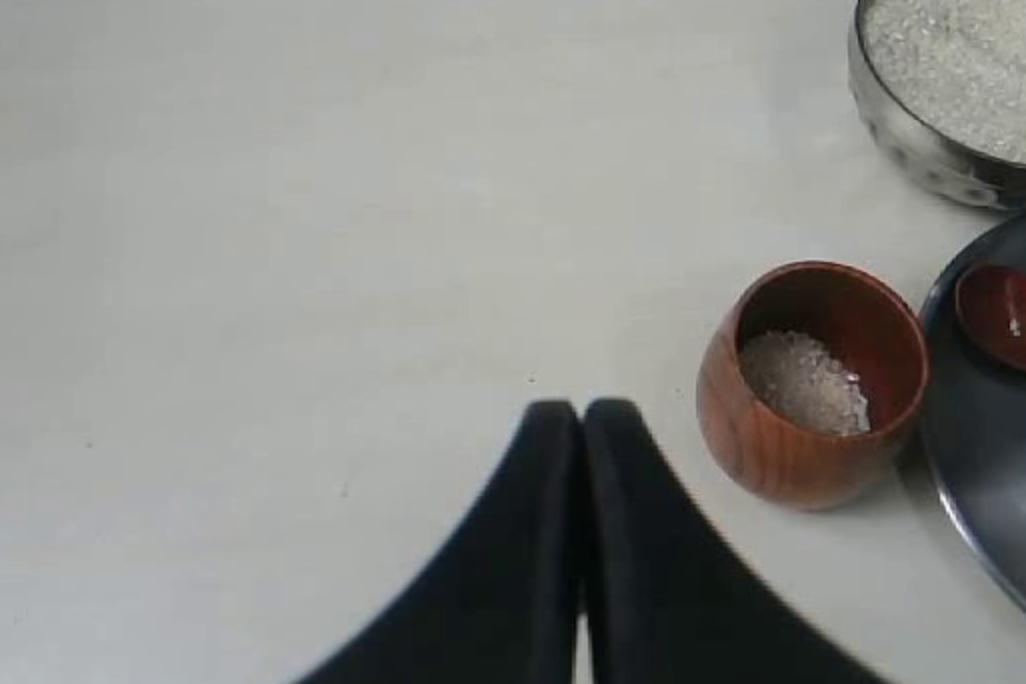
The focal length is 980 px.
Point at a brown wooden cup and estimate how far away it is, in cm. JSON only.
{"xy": [797, 467], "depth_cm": 32.6}
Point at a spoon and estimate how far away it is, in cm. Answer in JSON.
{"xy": [1015, 319], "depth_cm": 41.2}
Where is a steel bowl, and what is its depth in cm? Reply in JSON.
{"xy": [969, 177], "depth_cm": 40.3}
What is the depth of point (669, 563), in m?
0.080
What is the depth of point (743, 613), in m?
0.073
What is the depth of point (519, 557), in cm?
8.1
